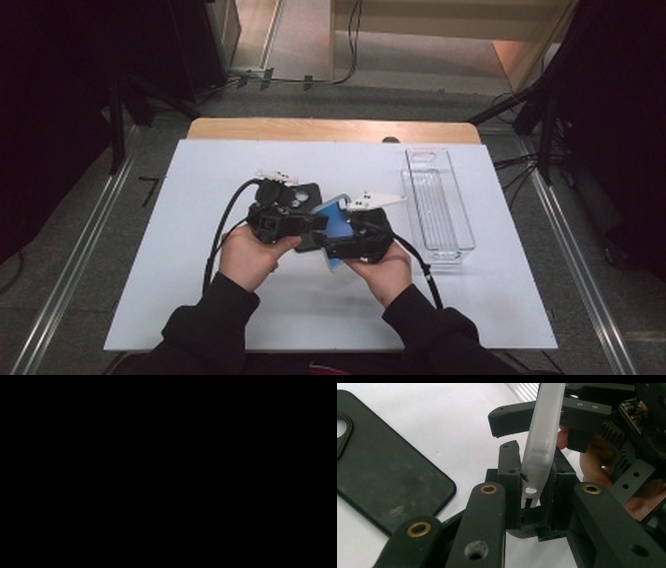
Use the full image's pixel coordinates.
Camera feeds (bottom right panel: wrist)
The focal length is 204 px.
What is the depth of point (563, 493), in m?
0.080
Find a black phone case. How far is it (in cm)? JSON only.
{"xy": [378, 470], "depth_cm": 19.3}
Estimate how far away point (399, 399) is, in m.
0.244
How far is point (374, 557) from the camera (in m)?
0.174
